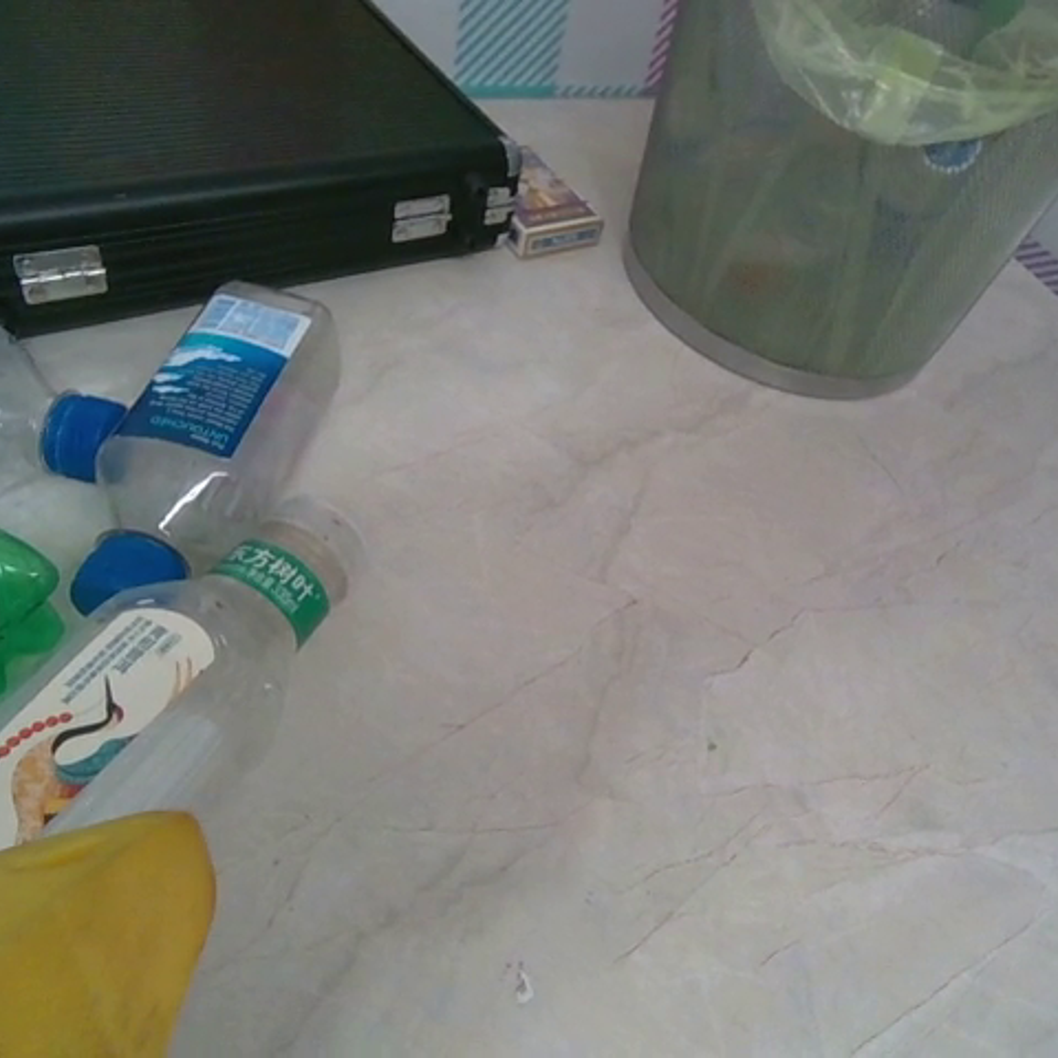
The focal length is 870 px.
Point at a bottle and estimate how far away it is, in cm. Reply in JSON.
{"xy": [155, 706], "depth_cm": 23.9}
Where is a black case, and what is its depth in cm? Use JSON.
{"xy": [146, 153], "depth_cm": 37.9}
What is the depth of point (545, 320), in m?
0.485
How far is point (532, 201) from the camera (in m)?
0.522
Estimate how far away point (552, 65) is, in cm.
67.3
